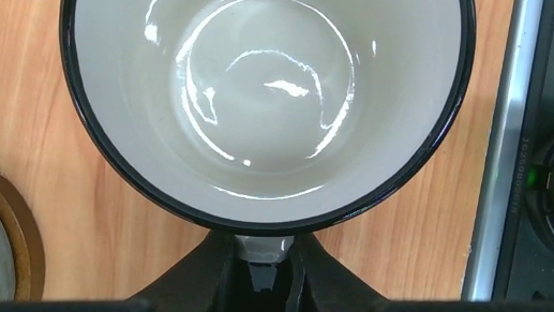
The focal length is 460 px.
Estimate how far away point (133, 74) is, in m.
0.12
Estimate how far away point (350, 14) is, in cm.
12.3
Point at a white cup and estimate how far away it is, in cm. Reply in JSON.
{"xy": [267, 17], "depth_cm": 12.9}
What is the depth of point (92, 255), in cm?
20.1
